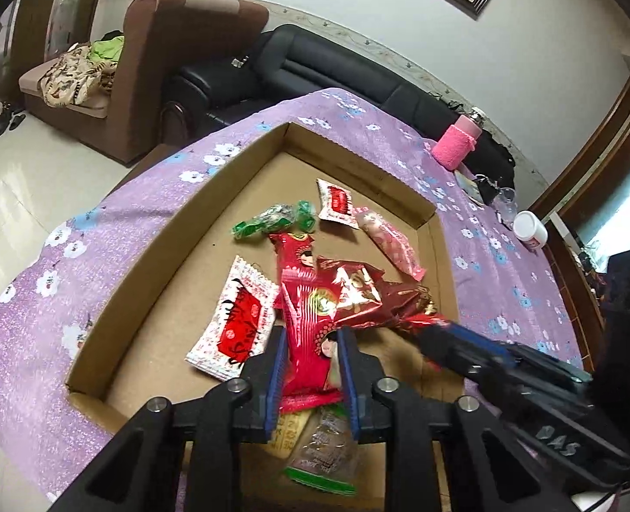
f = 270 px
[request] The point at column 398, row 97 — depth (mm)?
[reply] Around 1266 millimetres.
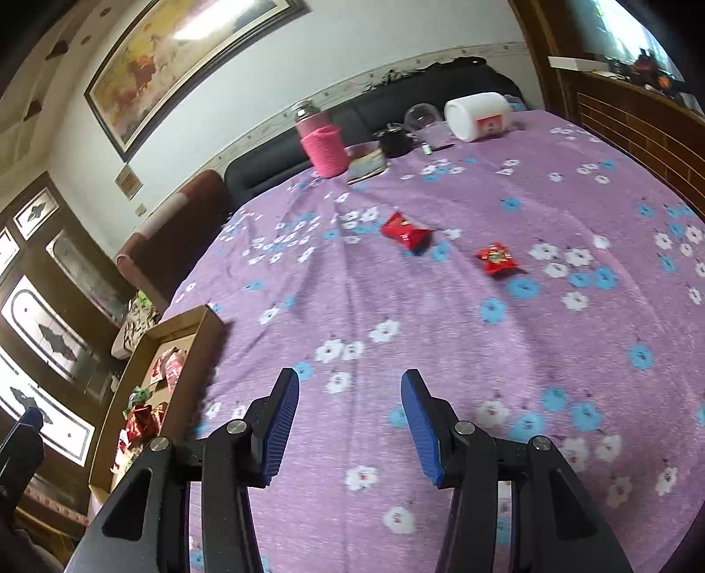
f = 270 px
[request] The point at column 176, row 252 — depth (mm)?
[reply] Around 1305 millimetres.
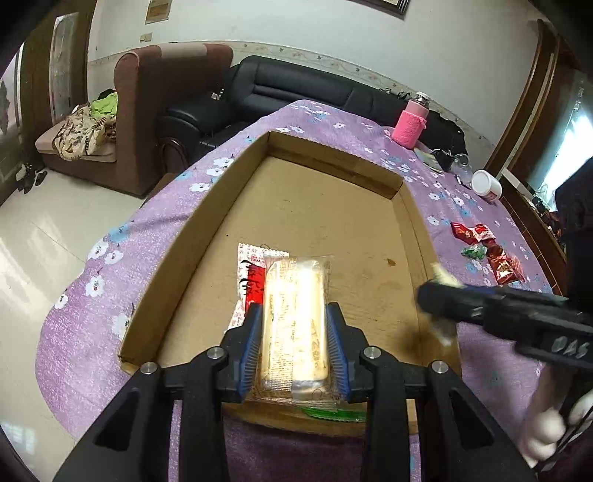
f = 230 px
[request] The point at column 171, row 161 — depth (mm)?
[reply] Around 1161 millimetres.
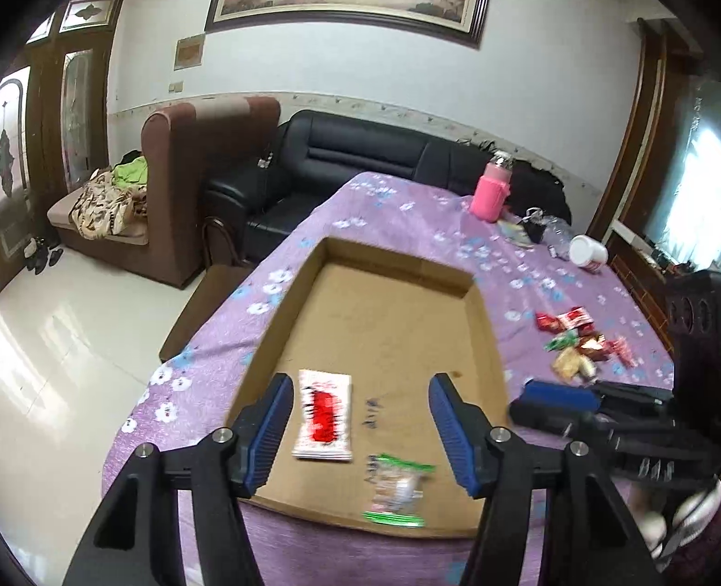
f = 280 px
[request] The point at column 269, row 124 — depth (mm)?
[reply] Around 1498 millimetres.
